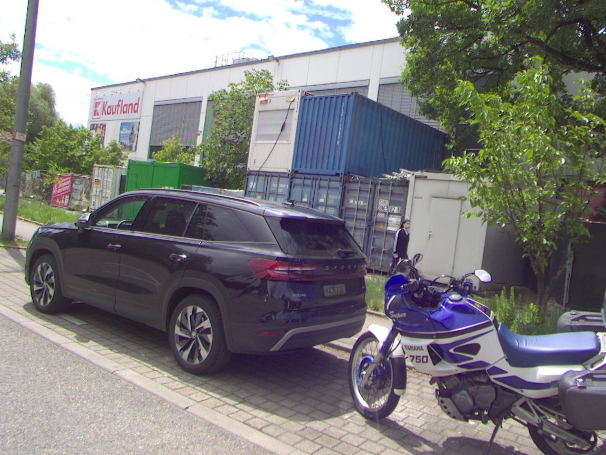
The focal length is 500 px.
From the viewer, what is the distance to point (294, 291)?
13.8 ft

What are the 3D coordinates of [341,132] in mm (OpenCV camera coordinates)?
(1259, -2899, 15810)

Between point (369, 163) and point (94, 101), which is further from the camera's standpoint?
point (94, 101)

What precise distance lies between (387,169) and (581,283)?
812 cm

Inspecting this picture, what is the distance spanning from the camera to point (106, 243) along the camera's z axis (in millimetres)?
5579

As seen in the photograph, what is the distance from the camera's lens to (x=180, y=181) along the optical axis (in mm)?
22396

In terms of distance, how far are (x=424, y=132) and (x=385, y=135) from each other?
242 cm

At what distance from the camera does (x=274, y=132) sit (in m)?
18.1

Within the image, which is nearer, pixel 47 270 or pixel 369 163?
pixel 47 270

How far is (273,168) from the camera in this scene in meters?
18.0

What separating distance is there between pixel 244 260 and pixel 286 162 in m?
13.3

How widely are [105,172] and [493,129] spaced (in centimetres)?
2480

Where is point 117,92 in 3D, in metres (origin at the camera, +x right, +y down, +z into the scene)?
(-17.50, -12.34, 48.37)

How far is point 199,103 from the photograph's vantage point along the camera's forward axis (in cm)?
3863

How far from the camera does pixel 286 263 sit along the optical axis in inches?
169

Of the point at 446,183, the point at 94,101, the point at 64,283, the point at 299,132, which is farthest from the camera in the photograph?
the point at 94,101

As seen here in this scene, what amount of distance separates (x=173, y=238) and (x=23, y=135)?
9.22 m

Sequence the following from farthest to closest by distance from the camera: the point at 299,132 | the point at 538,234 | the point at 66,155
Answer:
the point at 66,155, the point at 299,132, the point at 538,234

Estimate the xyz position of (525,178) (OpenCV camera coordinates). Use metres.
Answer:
(3.00, -0.63, 6.57)

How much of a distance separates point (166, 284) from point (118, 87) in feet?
159

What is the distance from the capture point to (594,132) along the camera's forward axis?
248 inches

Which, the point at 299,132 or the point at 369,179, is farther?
the point at 299,132

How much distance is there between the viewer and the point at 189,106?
39568 millimetres
